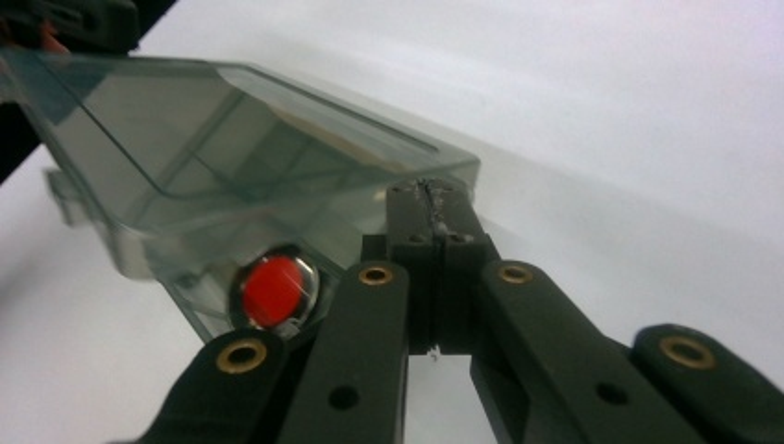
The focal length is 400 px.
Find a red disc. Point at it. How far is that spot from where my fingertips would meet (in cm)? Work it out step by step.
Where the fingertips would meet: at (423, 245), depth ≈ 11.2 cm
Red disc: at (272, 282), depth ≈ 23.0 cm
Forward = object depth - fingertip depth = 23.0 - 11.2 = 11.8 cm
Right of the fingertips ≈ -7.7 cm
Down from the fingertips ≈ 2.8 cm
Total distance = sqrt(forward^2 + right^2 + down^2) = sqrt(11.8^2 + (-7.7)^2 + 2.8^2) = 14.4 cm
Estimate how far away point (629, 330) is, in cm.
15.9
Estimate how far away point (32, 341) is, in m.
0.32
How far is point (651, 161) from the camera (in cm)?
18.5
